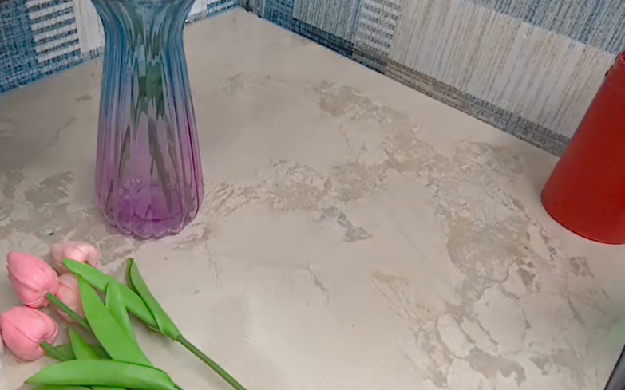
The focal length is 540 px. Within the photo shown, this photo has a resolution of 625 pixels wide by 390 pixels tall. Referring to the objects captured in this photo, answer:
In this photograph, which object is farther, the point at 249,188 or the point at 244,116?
the point at 244,116

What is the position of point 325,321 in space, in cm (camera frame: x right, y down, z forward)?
(0.9, 10.6, 46.8)

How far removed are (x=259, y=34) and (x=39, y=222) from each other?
517 millimetres

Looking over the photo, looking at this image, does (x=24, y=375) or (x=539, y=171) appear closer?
(x=24, y=375)

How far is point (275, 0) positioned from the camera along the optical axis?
102.6 centimetres

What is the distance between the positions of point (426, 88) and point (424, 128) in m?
0.172

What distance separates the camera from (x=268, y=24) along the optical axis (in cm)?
94.3

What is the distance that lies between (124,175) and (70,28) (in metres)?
0.390

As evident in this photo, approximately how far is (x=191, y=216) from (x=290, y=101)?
0.281m

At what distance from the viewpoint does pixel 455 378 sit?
446 millimetres

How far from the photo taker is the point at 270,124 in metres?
0.707

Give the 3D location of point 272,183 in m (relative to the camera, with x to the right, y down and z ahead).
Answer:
(-0.048, -0.011, 0.613)

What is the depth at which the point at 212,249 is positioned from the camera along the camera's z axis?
0.515 m

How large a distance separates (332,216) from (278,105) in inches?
8.72

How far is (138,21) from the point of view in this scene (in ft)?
1.306

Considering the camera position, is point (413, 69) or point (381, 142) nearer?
point (381, 142)

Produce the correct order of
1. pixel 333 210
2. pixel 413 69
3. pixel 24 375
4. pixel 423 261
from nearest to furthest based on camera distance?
pixel 24 375, pixel 423 261, pixel 333 210, pixel 413 69

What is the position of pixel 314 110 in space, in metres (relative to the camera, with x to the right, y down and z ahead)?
(-0.002, -0.102, 0.751)

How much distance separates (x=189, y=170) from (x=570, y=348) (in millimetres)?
375

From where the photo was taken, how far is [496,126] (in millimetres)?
861

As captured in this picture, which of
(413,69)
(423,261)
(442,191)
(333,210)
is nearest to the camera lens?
(423,261)

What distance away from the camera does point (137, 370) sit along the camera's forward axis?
1.174ft

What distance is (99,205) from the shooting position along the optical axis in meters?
0.511
